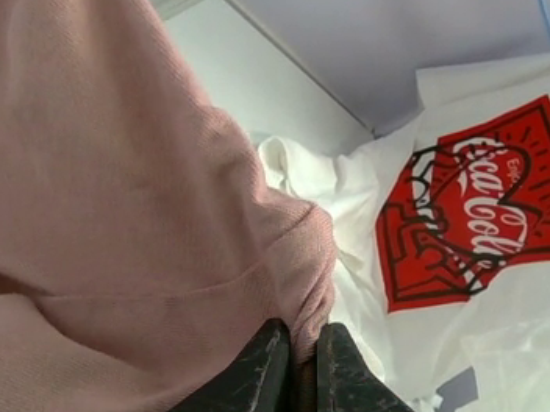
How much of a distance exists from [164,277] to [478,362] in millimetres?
494

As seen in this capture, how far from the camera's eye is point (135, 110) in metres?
0.156

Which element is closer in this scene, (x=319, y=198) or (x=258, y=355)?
(x=258, y=355)

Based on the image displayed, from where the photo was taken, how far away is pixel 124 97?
0.516 ft

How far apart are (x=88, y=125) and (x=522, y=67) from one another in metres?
0.765

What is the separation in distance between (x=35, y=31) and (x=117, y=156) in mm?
36

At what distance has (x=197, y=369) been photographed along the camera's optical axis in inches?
6.08

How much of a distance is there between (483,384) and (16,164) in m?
0.512

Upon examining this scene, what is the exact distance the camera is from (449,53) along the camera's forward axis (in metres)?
0.861

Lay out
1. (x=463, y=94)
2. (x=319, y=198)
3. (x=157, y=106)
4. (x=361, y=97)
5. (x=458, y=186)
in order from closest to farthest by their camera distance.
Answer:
(x=157, y=106)
(x=319, y=198)
(x=458, y=186)
(x=463, y=94)
(x=361, y=97)

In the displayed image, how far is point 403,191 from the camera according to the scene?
80.9cm

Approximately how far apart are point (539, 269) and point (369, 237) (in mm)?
205

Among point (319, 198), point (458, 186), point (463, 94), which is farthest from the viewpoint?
point (463, 94)

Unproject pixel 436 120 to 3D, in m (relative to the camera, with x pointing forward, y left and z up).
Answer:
(0.845, -0.225, 0.117)

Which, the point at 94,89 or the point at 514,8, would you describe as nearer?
the point at 94,89

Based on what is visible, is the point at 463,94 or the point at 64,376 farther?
the point at 463,94

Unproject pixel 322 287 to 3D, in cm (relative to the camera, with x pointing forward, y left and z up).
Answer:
(13.3, -1.1, -1.8)

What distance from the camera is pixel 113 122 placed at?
158 millimetres

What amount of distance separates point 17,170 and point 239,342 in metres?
0.077

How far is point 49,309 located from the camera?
0.174 m

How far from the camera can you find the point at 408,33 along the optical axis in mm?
818

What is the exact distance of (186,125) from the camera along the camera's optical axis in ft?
0.483

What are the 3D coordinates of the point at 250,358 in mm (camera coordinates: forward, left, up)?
(113, 4, -28)
